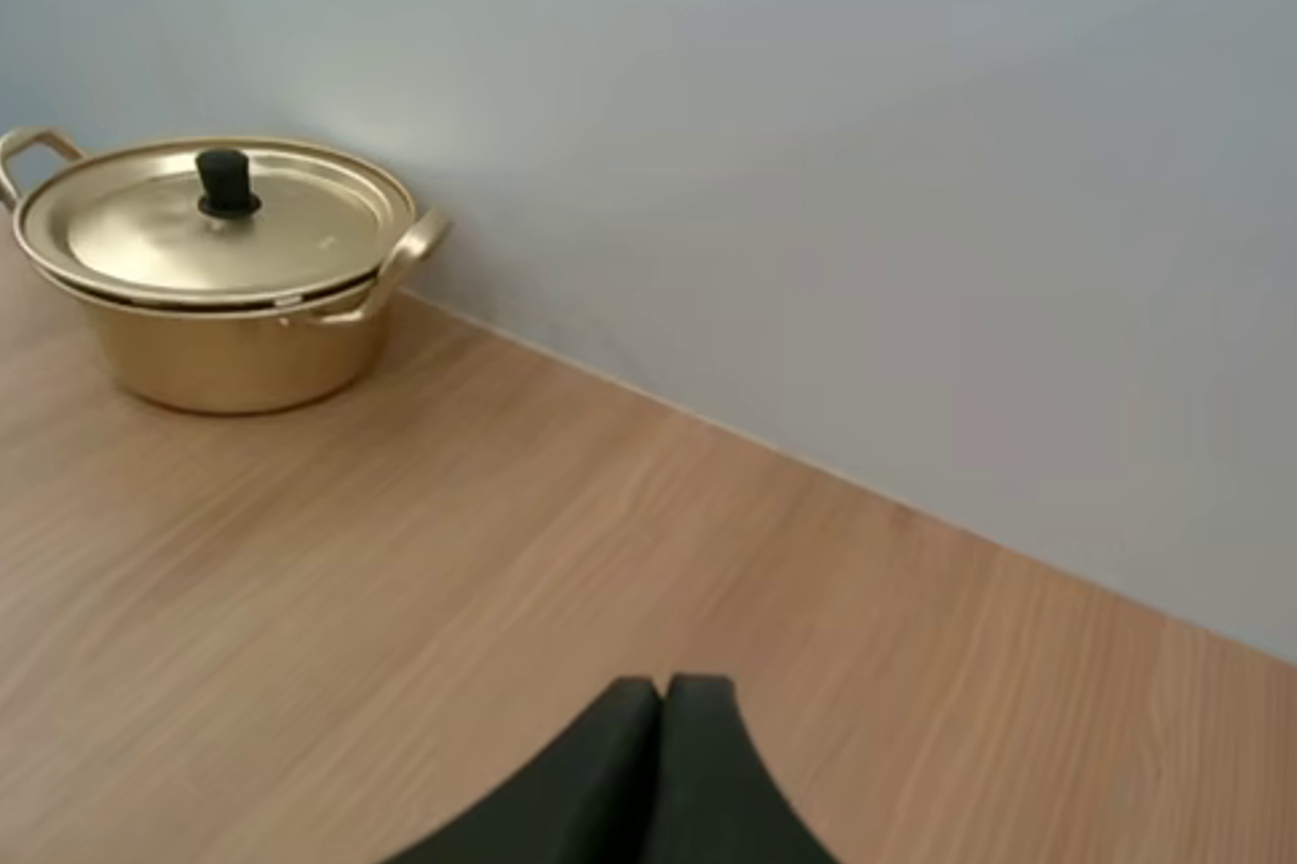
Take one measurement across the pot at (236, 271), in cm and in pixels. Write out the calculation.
Real span ≈ 12.6 cm
Edges: (208, 410), (220, 140)
Span in pixels = √((220 − 208)² + (410 − 140)²) = 270 px
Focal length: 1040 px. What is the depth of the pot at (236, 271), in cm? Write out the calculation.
Distance from the camera = focal length × real span ÷ span in pixels = 1040 × 12.6 ÷ 270 = 48.5 cm
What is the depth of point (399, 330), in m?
0.565
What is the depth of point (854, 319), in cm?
47.7
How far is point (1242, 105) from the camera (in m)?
0.364
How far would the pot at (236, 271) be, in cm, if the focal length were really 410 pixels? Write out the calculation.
Distance from the camera = focal length × real span ÷ span in pixels = 410 × 12.6 ÷ 270 = 19.1 cm
